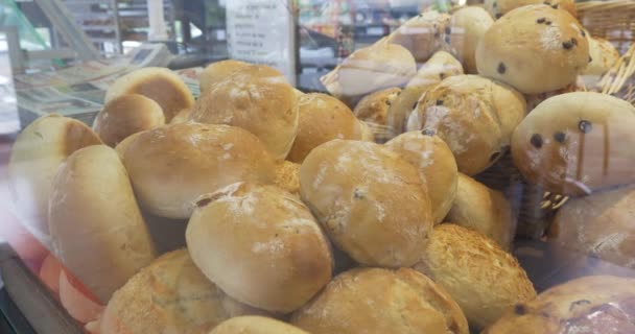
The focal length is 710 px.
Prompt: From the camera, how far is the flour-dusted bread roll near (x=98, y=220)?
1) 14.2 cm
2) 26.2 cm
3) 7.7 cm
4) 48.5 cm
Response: 4

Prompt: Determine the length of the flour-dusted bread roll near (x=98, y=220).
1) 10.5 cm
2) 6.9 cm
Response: 1

